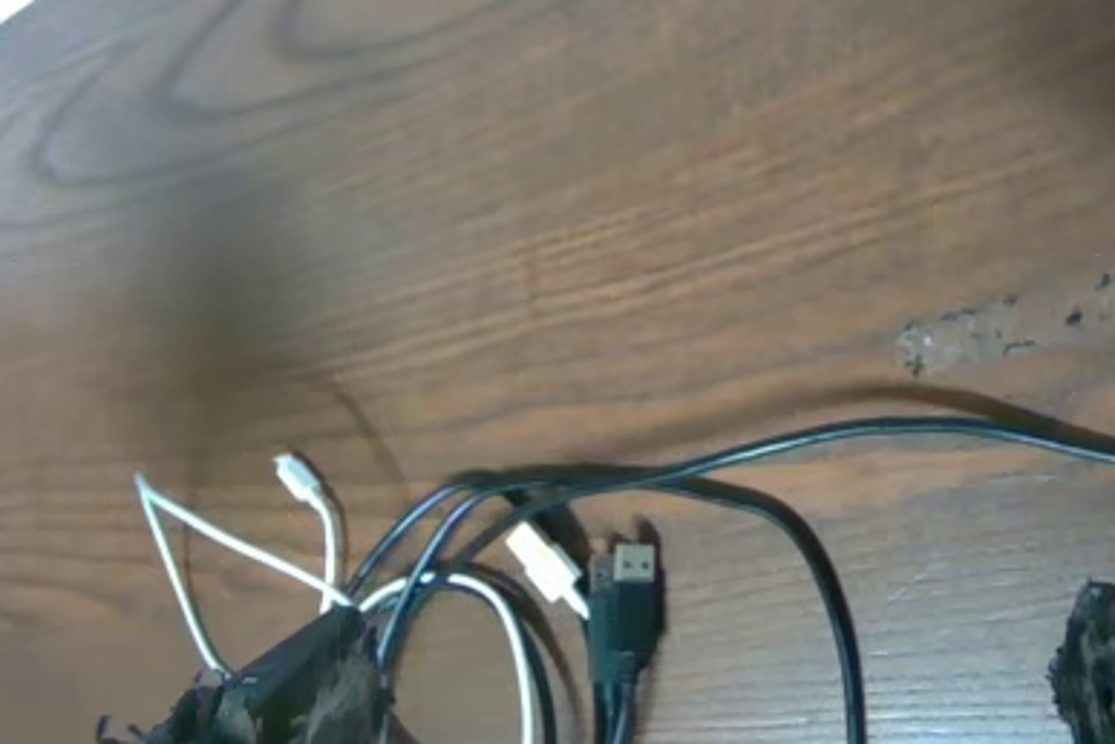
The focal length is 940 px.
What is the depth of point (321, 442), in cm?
38.1
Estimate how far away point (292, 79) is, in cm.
41.6
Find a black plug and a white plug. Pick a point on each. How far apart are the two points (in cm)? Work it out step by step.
Black plug: at (623, 572), depth ≈ 29.9 cm
White plug: at (551, 572), depth ≈ 31.4 cm
Offset in the image plane ≈ 2.6 cm
Depth offset = 31.4 - 29.9 = 1.5 cm
Distance = sqrt(offset in the image plane^2 + depth offset^2) = sqrt(2.6^2 + 1.5^2) = 3.0 cm
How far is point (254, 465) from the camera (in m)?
0.398
